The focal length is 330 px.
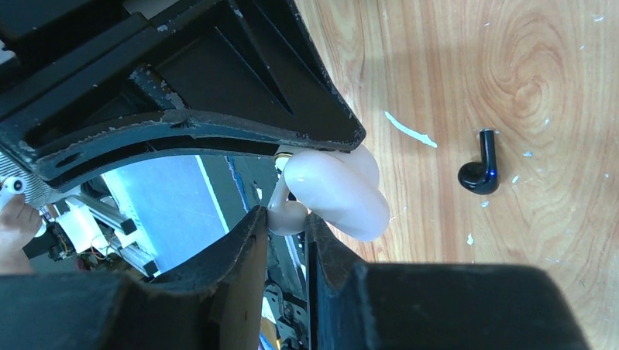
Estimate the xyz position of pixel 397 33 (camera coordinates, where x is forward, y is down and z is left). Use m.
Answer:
(0.165, -0.070, -0.044)

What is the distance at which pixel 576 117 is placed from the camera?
0.135 meters

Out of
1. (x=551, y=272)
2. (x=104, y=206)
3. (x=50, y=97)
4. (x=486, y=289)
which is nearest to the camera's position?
(x=486, y=289)

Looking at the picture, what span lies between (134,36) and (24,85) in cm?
2.9

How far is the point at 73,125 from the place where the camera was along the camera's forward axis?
0.087 metres

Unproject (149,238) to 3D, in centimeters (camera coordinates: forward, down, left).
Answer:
(65.3, 12.8, 32.1)

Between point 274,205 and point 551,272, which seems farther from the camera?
point 551,272

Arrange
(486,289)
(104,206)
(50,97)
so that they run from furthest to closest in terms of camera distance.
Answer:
(104,206) > (50,97) > (486,289)

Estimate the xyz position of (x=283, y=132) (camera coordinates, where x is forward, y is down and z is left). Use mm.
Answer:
(126, -16, 10)

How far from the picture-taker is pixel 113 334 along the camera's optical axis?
30 millimetres

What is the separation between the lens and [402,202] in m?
0.210

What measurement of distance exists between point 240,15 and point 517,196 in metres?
0.149

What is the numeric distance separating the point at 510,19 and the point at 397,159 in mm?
88

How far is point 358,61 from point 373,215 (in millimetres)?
96

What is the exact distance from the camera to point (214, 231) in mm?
421

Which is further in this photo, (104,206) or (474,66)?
(104,206)

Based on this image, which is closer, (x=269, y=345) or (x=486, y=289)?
(x=486, y=289)

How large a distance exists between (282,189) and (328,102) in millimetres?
42

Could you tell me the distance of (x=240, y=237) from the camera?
0.105 metres

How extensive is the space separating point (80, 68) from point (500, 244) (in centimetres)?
19.8

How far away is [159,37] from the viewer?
0.094 meters

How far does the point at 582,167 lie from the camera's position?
0.462ft

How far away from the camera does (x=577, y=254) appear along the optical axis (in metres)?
0.157
